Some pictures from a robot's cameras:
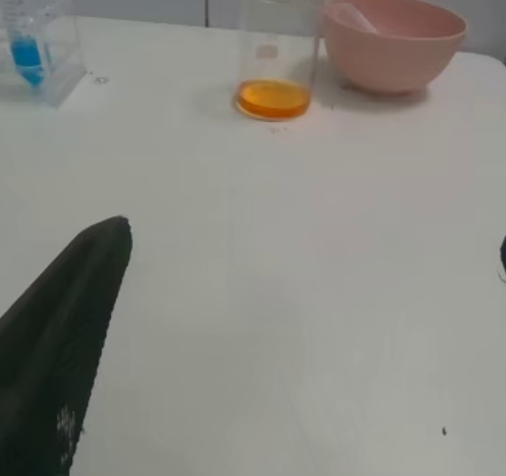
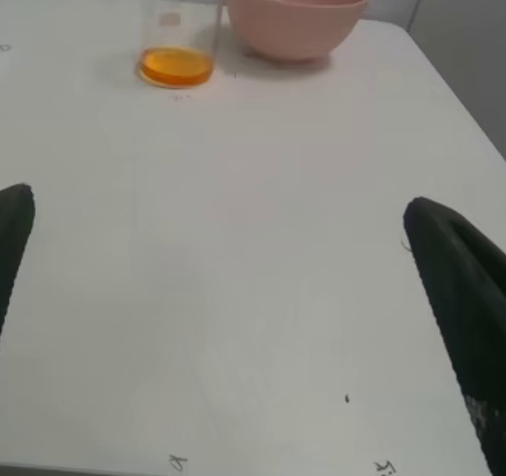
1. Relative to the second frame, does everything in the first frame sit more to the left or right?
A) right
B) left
A
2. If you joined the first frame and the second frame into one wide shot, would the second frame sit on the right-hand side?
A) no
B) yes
B
